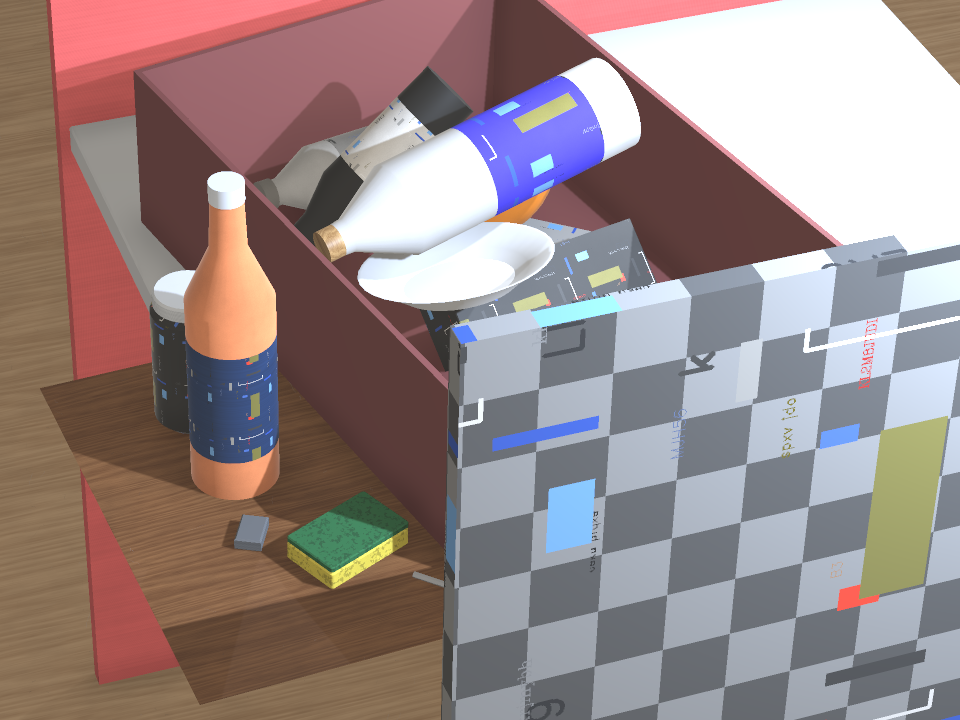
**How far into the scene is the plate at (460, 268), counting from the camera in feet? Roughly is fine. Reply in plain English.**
The z-distance from the camera to the plate at (460, 268) is 9 feet.

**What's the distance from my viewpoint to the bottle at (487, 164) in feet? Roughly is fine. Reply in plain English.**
The camera's distance to the bottle at (487, 164) comes out to 9 feet.

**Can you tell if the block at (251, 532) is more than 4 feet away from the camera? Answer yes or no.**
yes

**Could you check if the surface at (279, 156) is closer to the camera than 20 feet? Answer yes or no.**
yes

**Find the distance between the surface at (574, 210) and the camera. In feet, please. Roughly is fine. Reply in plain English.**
In this image, the depth of the surface at (574, 210) is roughly 10 feet.

